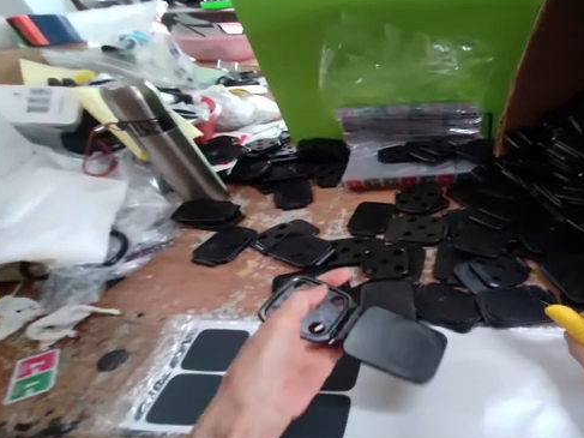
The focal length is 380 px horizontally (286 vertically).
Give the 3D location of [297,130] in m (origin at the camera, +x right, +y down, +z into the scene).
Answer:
(0.014, -0.212, 0.727)

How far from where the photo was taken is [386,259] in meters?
0.45

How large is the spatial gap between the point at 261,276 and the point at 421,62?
1.539 feet

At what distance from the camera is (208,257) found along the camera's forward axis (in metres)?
0.57

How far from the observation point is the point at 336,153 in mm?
698

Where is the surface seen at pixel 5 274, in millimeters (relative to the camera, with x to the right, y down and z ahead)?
(-333, 94, 610)

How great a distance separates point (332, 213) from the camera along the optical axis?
0.59 m

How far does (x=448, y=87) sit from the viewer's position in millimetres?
565

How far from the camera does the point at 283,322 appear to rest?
0.26 m

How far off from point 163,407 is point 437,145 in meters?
0.56

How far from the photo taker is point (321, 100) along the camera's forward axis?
645 millimetres

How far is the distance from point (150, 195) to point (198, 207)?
8.2 centimetres

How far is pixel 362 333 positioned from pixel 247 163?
56.2cm

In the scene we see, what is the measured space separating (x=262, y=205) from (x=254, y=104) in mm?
449

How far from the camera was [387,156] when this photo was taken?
0.63 metres

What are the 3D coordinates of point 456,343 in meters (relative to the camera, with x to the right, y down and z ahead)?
(0.156, 0.165, 0.339)

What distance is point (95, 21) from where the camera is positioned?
1692mm

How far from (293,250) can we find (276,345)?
0.28 meters
